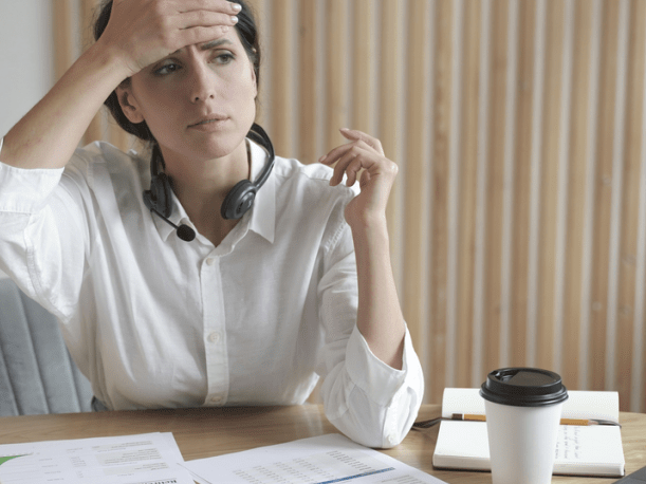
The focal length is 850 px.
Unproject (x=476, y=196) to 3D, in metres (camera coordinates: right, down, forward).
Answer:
(0.57, -0.17, 3.18)

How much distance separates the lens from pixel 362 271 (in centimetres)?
138

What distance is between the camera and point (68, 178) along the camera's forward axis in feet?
5.01

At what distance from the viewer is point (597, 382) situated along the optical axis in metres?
3.21

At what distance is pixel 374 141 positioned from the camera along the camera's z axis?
1481 millimetres

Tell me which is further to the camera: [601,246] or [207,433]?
[601,246]

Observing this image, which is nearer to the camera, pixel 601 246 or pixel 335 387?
pixel 335 387

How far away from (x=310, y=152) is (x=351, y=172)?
5.79 ft

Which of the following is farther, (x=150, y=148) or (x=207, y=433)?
(x=150, y=148)

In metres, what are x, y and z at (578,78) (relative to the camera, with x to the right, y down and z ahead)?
(0.93, -0.60, 3.08)

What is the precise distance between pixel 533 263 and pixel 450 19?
957 mm

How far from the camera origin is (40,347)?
185cm

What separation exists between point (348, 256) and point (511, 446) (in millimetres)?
567

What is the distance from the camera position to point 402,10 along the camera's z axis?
312cm

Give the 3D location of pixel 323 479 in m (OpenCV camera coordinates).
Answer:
(0.00, 0.31, 1.11)

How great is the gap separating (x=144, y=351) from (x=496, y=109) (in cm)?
199

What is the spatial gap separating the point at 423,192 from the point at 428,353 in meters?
0.61

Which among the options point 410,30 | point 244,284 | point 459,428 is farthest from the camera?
point 410,30

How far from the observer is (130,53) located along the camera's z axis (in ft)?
4.29

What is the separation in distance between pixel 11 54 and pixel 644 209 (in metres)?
2.43

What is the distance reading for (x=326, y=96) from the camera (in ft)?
10.4

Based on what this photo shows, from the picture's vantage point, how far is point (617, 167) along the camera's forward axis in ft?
10.3

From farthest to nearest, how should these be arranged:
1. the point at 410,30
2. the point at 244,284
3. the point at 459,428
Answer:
the point at 410,30 > the point at 244,284 > the point at 459,428
